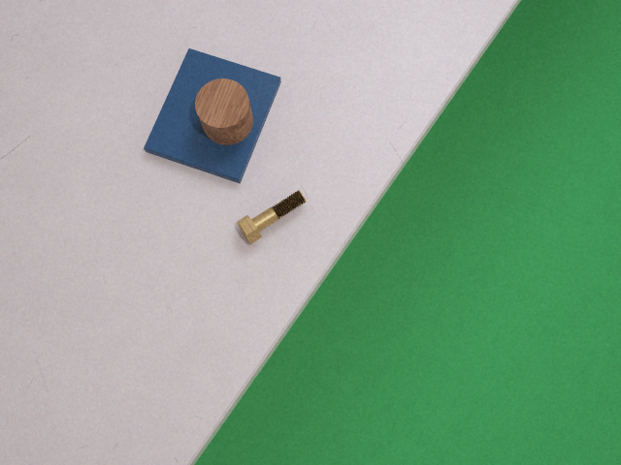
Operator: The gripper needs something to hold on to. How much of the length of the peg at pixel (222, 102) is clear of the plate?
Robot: 3.3 centimetres
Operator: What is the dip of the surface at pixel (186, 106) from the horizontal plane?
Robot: 0°
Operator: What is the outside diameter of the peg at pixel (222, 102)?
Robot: 4.1 centimetres
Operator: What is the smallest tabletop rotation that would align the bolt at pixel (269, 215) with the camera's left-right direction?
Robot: 33°
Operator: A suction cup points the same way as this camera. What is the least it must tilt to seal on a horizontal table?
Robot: 15°
